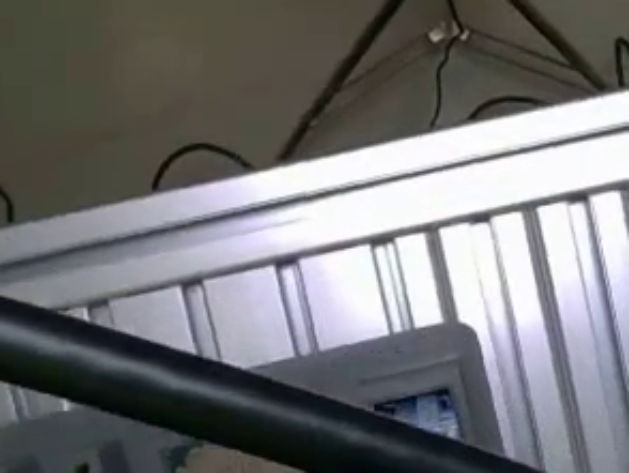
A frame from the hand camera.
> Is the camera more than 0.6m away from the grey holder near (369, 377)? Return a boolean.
false
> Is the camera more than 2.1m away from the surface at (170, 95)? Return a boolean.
false
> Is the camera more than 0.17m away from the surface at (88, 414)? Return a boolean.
true
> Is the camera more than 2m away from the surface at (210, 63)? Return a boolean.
false
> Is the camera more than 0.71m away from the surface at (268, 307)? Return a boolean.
false
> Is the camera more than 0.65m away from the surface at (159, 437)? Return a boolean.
false
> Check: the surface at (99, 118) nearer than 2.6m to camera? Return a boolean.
true
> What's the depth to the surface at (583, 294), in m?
0.327
